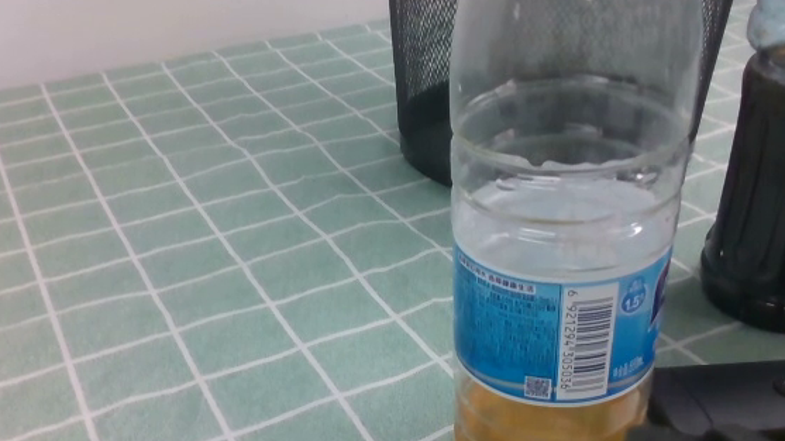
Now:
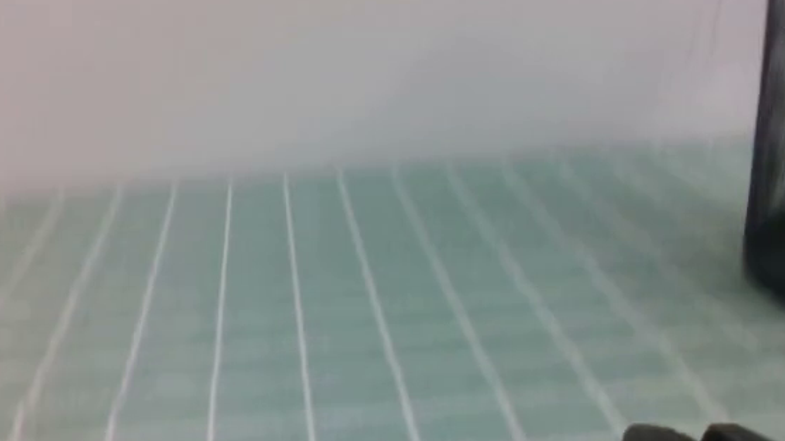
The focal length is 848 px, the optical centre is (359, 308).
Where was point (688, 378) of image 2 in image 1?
[355, 274]
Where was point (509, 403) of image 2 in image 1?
[181, 339]
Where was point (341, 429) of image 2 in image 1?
out of view
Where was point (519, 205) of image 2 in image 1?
[182, 121]
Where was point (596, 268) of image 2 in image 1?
[264, 177]
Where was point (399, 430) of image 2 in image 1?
[61, 396]
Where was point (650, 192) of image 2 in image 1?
[311, 89]
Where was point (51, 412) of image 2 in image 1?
out of view
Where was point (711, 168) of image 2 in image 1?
[367, 56]
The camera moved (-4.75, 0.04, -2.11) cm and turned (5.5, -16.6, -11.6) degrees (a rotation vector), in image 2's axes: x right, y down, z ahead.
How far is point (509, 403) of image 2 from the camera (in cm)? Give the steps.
Match in image 1: (181, 339)
Lens distortion: small
With the camera's turn undone = (181, 339) rotated by (-5.5, 16.6, 11.6) degrees = (417, 408)
Parallax in x = 417 - 509 = -92 px
Pixels from centre = 417 - 359 = 58 px
Depth = (focal length * move right - pixels from centre * move ahead) / parallax = (848 * (-4.75) - 58 * (-2.11)) / (-92) = (-4028 - (-122.38)) / (-92) = -3905.62 / (-92) = 42.5 cm
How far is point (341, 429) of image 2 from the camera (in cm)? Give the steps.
Match in image 1: out of view, so can't triangulate
Depth ≈ 41.6 cm
